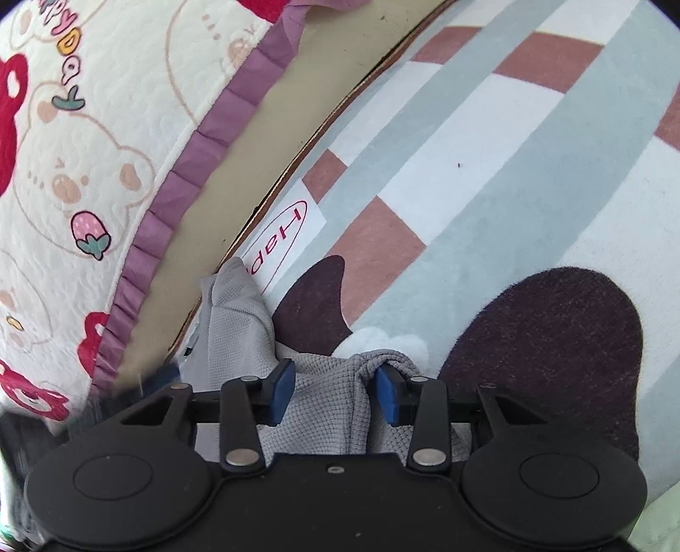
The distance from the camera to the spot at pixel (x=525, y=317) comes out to 11.5 cm.
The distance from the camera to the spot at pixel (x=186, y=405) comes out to 7.9 cm.
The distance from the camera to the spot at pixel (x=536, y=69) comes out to 13.9 cm.
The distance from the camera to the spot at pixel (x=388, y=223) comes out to 19.9 cm.
